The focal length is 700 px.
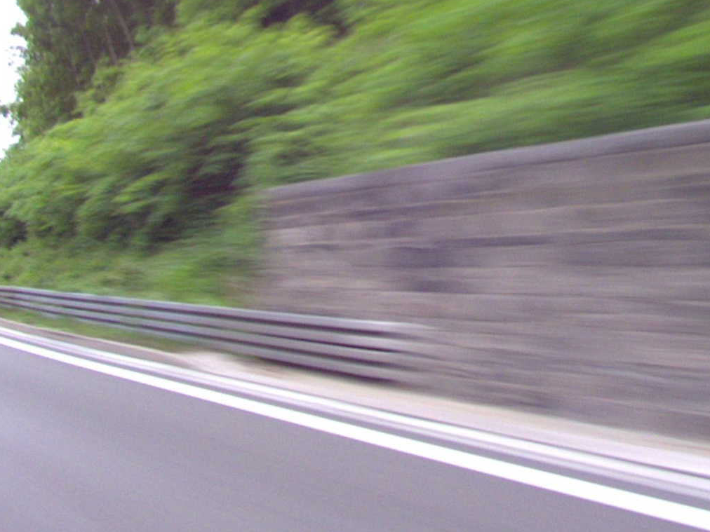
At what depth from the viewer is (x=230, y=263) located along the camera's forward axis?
15.7 meters

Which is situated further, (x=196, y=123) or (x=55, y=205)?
(x=55, y=205)

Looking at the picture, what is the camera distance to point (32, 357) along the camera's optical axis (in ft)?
42.9

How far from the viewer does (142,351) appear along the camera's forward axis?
12082 millimetres

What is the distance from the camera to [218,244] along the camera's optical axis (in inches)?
680

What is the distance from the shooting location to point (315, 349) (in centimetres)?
912

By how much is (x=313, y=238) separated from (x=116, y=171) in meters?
13.9

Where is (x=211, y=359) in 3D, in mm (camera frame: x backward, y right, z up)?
(-11071, -2166, -1381)

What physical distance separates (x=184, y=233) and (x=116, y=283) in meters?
2.20

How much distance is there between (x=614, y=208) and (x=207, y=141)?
43.0 ft

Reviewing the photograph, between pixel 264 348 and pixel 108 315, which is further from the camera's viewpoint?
pixel 108 315

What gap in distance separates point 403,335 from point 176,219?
12.8 metres

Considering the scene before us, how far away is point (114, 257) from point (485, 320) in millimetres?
17684

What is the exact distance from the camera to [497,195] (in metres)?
7.04

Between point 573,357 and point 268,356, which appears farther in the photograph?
point 268,356

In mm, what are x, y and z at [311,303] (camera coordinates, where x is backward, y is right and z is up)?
(-9508, -558, -489)

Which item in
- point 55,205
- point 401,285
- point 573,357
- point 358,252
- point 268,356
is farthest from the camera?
point 55,205

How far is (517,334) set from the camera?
6.72m

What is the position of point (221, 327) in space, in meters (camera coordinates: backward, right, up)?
(-11.31, -2.06, -0.94)

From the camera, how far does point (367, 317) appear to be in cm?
850

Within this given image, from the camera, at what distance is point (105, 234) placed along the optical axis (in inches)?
1029

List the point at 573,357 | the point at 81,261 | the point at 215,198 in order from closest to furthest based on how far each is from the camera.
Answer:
the point at 573,357 < the point at 215,198 < the point at 81,261

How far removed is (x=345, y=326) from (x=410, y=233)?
1.51 metres
